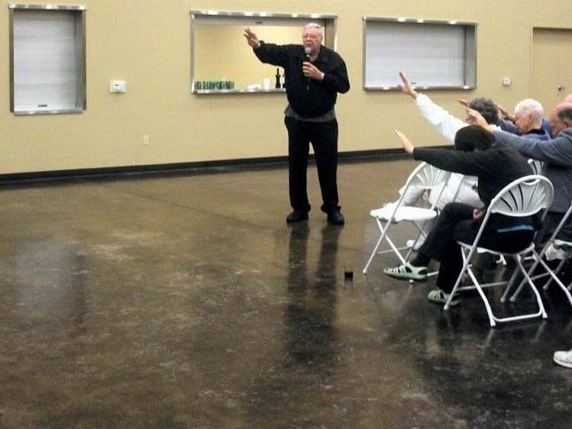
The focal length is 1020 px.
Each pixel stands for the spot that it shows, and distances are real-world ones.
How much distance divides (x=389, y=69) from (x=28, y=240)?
7691 millimetres

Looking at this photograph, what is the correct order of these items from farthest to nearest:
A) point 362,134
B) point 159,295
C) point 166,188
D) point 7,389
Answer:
1. point 362,134
2. point 166,188
3. point 159,295
4. point 7,389

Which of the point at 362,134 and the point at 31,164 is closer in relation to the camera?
the point at 31,164

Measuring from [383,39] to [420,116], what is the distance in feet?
4.03

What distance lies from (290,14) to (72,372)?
29.6 feet

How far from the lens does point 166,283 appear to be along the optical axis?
6.08m

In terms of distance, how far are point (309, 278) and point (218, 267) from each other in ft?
2.16

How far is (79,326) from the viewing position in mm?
5135

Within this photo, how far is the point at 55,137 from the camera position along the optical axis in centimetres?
1125

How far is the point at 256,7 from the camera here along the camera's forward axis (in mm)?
12449

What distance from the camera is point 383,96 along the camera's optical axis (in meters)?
13.9

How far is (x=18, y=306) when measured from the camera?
218 inches

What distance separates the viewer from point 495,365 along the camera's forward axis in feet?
14.6

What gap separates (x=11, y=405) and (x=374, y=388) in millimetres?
1426

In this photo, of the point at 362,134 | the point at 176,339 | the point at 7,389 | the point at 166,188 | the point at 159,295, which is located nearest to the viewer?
the point at 7,389

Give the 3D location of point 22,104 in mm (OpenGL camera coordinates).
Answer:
(-2821, 1183, -11076)

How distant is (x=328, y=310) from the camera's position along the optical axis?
5433mm

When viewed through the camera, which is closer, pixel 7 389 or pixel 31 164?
pixel 7 389

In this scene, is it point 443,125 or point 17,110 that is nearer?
point 443,125

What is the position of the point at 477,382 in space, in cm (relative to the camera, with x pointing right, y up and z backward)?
(80, -70, -421)

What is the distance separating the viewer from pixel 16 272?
6.42 metres

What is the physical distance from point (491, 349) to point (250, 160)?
327 inches

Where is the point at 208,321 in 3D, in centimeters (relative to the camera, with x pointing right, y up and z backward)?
(-40, -55, -522)
